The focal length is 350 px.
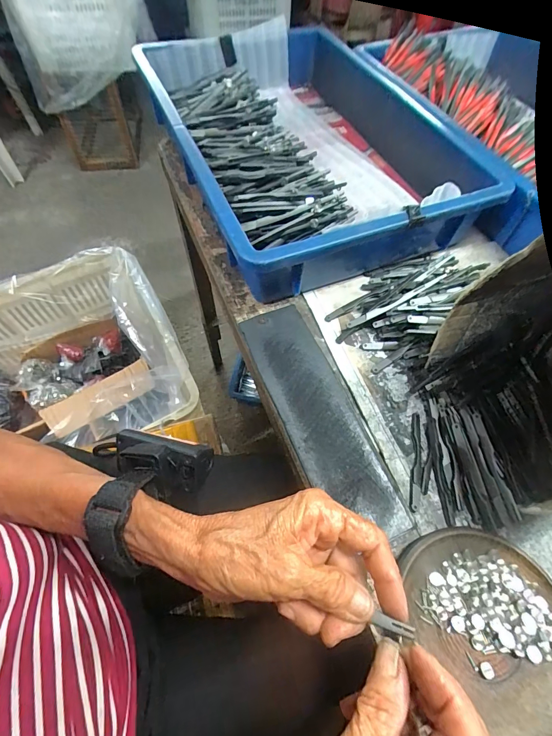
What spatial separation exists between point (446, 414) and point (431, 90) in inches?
16.48

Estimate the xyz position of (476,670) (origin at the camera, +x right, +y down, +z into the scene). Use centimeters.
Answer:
(12.3, 18.6, 21.7)

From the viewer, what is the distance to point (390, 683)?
0.164m

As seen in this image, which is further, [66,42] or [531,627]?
[66,42]

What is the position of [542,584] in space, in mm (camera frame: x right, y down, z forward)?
(175, 142, 231)

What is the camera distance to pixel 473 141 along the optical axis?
410 millimetres

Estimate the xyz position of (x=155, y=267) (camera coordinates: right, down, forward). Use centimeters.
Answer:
(-40.9, -34.3, 120.2)

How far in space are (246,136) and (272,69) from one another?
0.772ft

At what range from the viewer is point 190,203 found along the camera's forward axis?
0.424 metres

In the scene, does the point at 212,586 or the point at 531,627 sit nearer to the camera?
the point at 212,586

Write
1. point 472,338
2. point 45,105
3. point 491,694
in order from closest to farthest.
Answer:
point 491,694
point 472,338
point 45,105

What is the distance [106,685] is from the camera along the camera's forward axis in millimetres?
248

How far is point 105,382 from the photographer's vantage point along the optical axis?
30.33 inches

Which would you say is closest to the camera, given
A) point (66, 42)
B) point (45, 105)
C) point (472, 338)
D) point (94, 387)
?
point (472, 338)

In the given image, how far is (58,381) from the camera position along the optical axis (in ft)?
2.711

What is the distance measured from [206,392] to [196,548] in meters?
0.815

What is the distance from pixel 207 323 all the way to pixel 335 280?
521mm

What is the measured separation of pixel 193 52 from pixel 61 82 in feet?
3.086

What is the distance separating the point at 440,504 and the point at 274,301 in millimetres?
229

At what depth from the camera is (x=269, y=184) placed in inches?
13.61

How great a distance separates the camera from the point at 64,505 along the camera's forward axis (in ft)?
0.718

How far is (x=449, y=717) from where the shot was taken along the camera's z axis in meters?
0.146

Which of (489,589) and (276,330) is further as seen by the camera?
(276,330)
